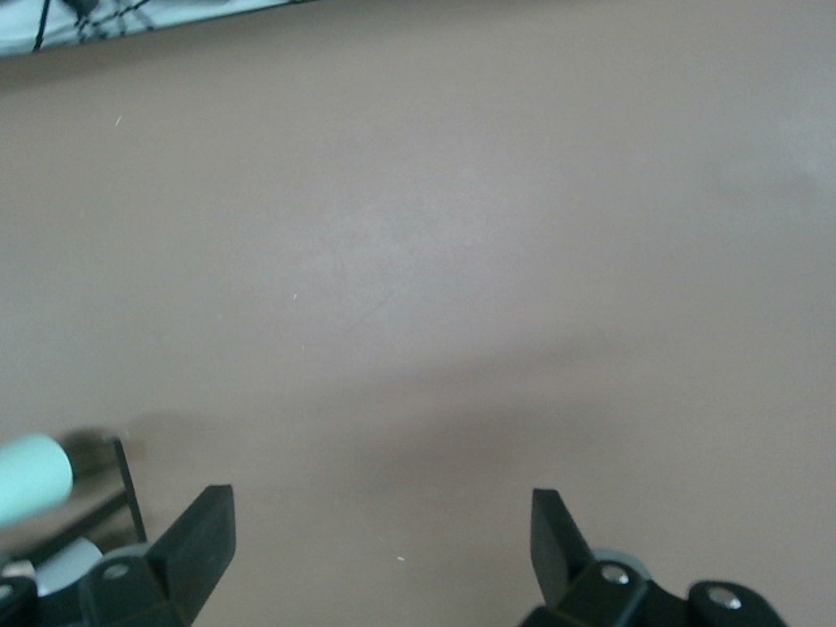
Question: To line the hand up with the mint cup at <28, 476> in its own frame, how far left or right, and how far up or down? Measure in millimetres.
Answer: left 336 and down 115

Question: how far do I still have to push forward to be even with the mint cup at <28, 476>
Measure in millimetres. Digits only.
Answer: 273

